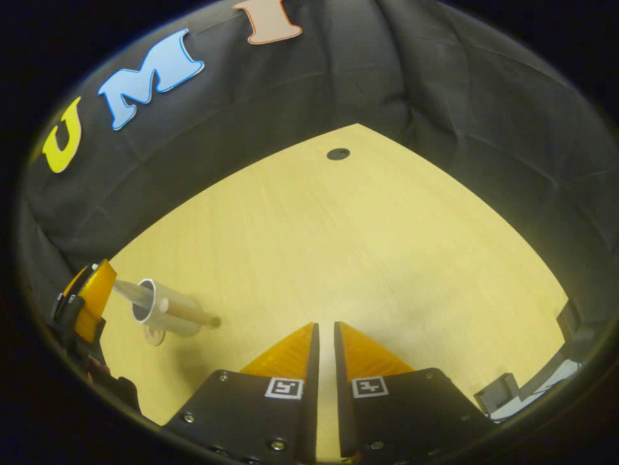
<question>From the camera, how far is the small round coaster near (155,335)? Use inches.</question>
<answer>11.7 in</answer>
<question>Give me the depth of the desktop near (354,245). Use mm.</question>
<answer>307 mm</answer>
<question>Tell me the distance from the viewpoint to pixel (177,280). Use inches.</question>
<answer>14.4 in</answer>
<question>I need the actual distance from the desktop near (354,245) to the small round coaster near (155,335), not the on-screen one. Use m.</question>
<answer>0.444 m</answer>
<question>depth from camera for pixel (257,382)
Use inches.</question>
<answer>2.6 in</answer>
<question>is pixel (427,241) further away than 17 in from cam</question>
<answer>No</answer>
